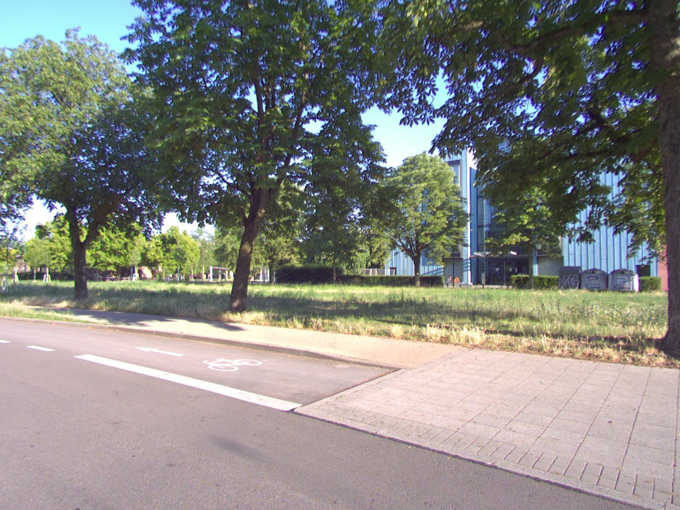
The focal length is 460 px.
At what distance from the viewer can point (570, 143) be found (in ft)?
36.6

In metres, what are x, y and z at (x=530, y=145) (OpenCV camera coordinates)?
(4.14, -2.33, 10.24)

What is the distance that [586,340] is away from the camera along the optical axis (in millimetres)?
7626

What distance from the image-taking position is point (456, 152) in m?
11.1

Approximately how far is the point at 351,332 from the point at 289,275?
4409 centimetres

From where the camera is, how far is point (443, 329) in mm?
9555

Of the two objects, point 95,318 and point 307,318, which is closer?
point 307,318

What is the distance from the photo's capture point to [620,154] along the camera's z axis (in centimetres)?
965

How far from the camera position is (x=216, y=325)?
1111 centimetres

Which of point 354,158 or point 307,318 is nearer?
point 354,158

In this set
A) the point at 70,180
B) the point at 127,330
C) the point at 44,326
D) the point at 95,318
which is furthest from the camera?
the point at 70,180

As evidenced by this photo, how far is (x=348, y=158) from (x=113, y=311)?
33.3 ft

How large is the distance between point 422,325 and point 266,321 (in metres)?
3.88

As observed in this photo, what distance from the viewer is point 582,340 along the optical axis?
25.0 ft

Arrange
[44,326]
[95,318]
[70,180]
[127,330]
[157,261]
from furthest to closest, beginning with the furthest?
[157,261]
[70,180]
[95,318]
[44,326]
[127,330]

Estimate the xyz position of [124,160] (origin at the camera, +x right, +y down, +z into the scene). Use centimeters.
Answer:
(-883, -378, 1831)

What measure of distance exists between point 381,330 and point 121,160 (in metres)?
13.5

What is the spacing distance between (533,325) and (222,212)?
8675mm

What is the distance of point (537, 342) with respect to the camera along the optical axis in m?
7.72

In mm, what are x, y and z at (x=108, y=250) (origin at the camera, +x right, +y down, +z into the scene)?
(-33676, -599, 64804)

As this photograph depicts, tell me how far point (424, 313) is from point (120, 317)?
919 cm

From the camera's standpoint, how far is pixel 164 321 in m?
12.4
